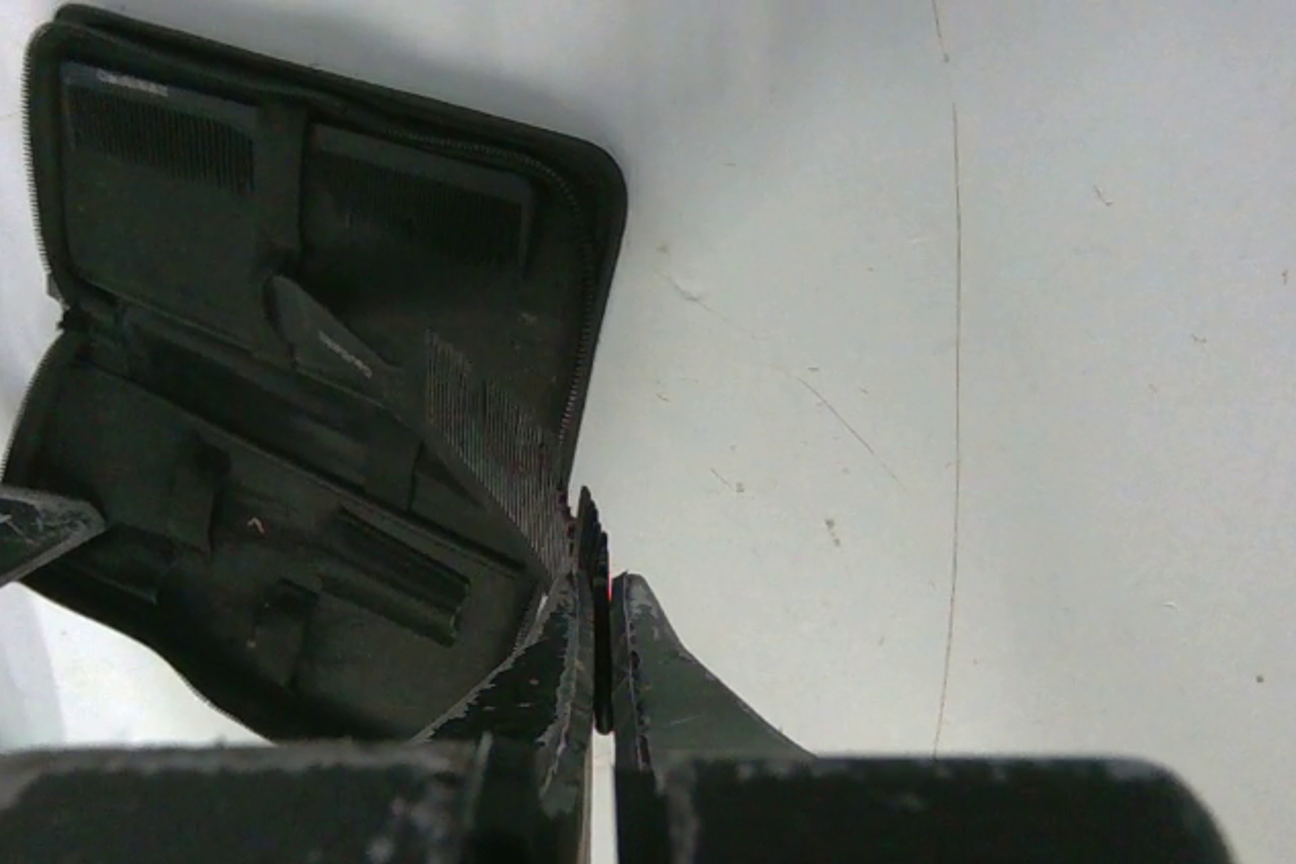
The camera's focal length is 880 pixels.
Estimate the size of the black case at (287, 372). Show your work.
Real span ≈ 20.6 cm
Edge pixels: (234, 716), (334, 78)
Span in the image = √((334 − 234)² + (716 − 78)²) = 646 px
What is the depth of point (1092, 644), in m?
0.202
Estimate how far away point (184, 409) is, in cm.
29.4
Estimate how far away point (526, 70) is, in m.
0.224
